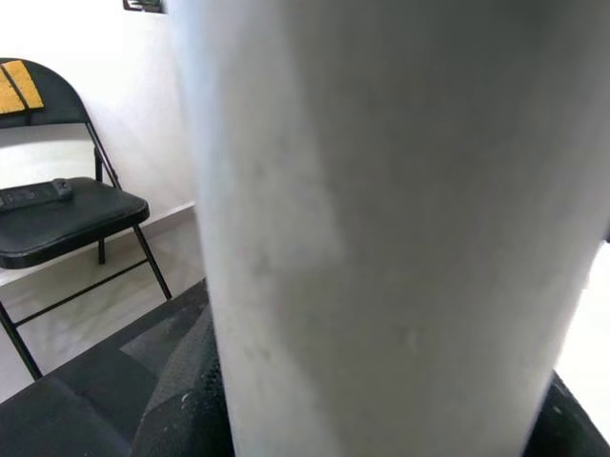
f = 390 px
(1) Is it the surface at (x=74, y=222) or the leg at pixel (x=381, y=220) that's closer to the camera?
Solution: the leg at pixel (x=381, y=220)
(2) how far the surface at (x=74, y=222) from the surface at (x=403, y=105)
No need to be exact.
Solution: ~103 centimetres
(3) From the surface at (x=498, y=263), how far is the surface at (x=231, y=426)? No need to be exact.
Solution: They're about 5 centimetres apart.
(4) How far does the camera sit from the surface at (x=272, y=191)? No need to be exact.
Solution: Close to 5 centimetres.
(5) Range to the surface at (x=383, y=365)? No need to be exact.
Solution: Roughly 5 centimetres.
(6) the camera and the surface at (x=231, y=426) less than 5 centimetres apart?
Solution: no
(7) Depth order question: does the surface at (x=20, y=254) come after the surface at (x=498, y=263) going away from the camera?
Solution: yes
